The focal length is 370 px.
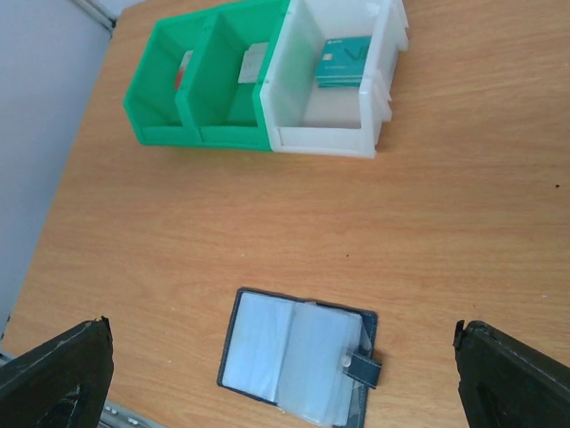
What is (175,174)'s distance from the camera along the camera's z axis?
53.6 cm

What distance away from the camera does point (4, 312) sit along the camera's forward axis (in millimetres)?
684

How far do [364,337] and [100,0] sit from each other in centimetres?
86.8

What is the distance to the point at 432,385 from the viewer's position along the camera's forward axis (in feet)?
1.003

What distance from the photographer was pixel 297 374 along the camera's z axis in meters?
0.343

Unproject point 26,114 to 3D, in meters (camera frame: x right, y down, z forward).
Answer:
(-0.497, -0.191, 0.698)

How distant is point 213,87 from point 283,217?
20.3 cm

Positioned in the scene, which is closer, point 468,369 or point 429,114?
point 468,369

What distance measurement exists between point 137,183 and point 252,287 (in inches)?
10.98

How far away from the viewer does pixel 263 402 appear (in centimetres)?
36.9

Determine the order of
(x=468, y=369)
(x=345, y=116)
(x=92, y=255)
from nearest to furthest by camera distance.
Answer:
(x=468, y=369)
(x=345, y=116)
(x=92, y=255)

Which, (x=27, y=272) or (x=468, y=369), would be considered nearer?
(x=468, y=369)

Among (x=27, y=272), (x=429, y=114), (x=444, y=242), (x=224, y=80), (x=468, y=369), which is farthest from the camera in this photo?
(x=27, y=272)

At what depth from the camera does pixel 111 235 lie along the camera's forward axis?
0.562 metres

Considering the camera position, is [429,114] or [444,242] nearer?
[444,242]

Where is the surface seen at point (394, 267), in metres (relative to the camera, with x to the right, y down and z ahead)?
(0.101, 0.049, 0.349)

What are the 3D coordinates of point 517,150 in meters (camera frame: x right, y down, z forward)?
(0.206, -0.056, 0.329)

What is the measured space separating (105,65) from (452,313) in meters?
0.770

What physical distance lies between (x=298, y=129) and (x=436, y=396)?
275 millimetres

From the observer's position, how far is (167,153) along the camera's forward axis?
1.834ft

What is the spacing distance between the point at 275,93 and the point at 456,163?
19.6 cm

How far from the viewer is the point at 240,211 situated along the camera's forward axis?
457 mm

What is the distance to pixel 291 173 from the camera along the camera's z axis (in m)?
0.439
